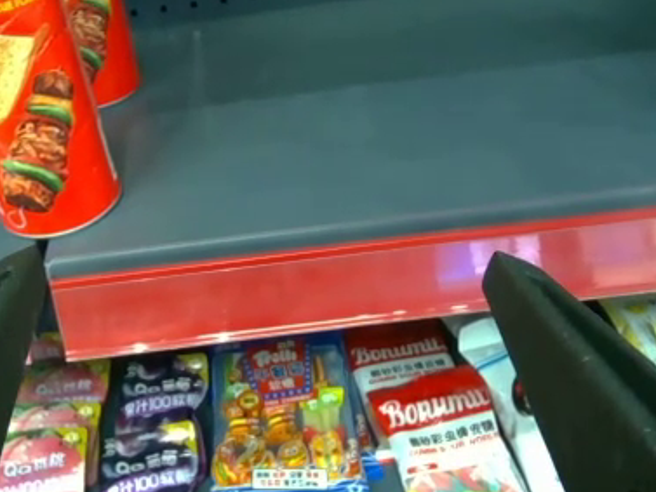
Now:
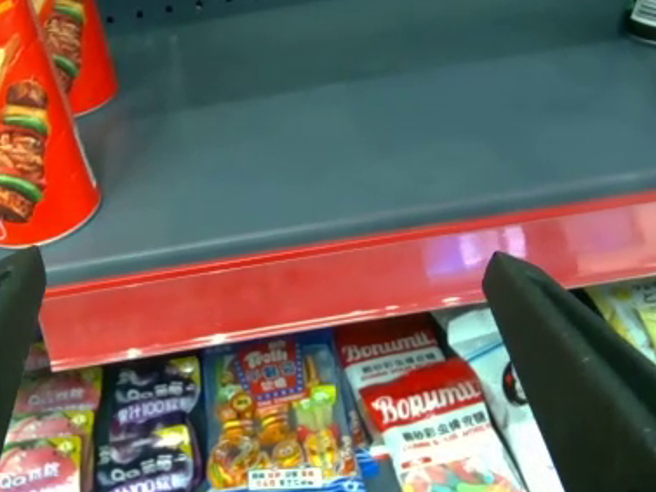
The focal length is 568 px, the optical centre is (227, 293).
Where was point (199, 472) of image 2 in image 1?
[203, 468]
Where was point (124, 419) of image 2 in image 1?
[131, 413]
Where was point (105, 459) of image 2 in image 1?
[110, 452]
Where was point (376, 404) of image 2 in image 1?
[384, 408]
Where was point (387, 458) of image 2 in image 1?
[392, 462]
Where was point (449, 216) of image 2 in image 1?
[471, 222]
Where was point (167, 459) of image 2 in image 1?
[172, 454]
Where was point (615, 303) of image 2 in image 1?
[629, 317]
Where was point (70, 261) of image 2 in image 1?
[87, 253]
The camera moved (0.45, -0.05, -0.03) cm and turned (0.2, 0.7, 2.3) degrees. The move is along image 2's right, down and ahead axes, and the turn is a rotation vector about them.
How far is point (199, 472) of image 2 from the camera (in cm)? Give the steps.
In image 1: (203, 468)
Lens distortion: small
Without the rotation = (203, 468) rotated by (-0.2, -0.7, -2.3) degrees = (203, 471)
Shift in x = 203 - 199 = 4 px, too small to triangulate
Estimated depth ~ 58.9 cm
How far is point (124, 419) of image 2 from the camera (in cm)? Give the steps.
In image 1: (131, 413)
Lens distortion: small
Without the rotation = (131, 413) rotated by (-0.2, -0.7, -2.3) degrees = (129, 419)
Shift in x = 129 - 124 = 5 px, too small to triangulate
Estimated depth ~ 65.3 cm
